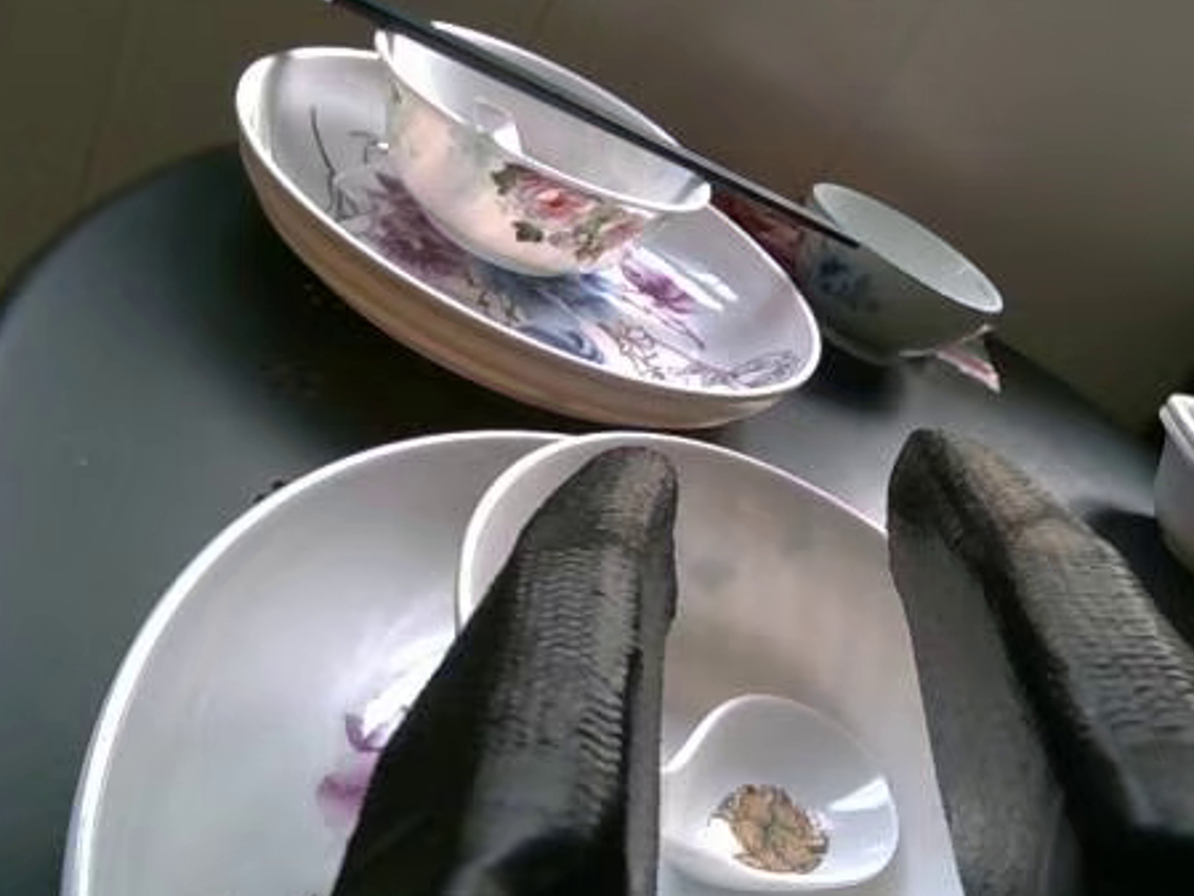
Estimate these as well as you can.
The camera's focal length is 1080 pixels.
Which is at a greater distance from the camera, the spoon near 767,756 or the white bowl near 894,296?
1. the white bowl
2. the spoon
1

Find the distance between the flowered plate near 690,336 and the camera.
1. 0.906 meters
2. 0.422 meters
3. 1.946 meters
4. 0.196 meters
2

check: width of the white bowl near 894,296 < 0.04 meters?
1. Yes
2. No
2

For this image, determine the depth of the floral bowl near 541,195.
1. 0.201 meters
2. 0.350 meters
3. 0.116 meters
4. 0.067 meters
2

